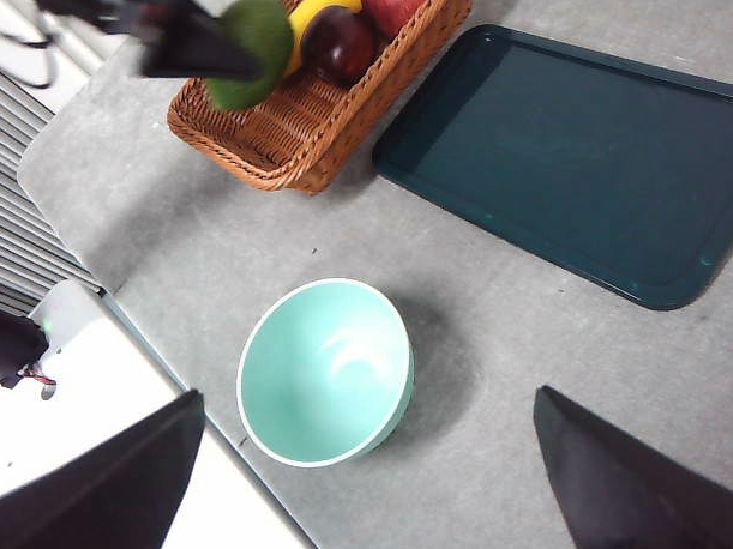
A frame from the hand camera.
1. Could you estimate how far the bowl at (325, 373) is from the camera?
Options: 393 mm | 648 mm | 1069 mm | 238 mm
393 mm
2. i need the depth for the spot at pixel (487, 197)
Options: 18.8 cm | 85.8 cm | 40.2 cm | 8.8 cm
40.2 cm
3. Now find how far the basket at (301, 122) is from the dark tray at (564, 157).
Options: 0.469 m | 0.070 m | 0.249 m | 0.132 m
0.249 m
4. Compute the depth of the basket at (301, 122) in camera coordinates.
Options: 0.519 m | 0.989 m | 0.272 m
0.519 m
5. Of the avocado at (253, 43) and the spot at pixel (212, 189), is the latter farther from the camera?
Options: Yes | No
Yes
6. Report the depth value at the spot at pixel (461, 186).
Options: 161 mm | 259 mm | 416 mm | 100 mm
416 mm
